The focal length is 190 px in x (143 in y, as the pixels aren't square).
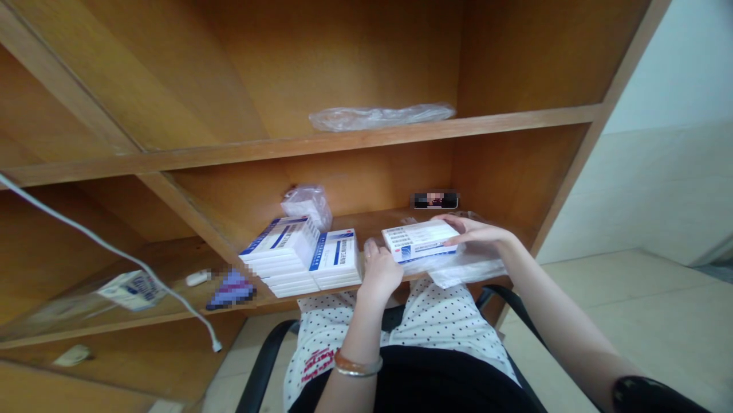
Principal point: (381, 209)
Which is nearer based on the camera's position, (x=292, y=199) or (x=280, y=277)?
(x=280, y=277)

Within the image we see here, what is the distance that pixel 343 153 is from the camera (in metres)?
0.546

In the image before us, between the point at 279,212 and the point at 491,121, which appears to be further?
the point at 279,212

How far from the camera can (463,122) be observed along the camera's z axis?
8.44 inches

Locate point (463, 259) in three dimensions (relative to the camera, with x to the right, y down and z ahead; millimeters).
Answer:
(172, 140, 392)

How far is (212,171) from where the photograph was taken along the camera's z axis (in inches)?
10.57

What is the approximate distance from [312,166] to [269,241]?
0.335m

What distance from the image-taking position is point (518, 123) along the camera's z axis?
220 millimetres

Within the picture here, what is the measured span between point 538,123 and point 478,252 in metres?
0.321

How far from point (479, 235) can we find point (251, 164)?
18.68 inches

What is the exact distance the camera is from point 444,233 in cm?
37.6

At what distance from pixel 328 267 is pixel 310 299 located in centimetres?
26.6

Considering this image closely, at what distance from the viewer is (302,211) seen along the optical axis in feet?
1.562

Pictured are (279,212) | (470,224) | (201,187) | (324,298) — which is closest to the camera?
(201,187)

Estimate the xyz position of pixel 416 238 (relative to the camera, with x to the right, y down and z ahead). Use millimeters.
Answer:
(67, 78, 368)

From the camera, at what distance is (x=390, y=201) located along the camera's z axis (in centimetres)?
66.7

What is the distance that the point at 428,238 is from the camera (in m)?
0.364

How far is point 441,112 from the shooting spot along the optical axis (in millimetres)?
276

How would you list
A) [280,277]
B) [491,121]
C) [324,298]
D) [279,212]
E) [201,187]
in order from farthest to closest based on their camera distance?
[324,298], [279,212], [280,277], [201,187], [491,121]

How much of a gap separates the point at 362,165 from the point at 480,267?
0.467 metres

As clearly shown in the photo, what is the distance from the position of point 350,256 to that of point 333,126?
0.295 meters

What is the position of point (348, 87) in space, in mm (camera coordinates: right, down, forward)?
(-81, -386, 447)

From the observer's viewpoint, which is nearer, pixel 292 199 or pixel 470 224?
pixel 470 224
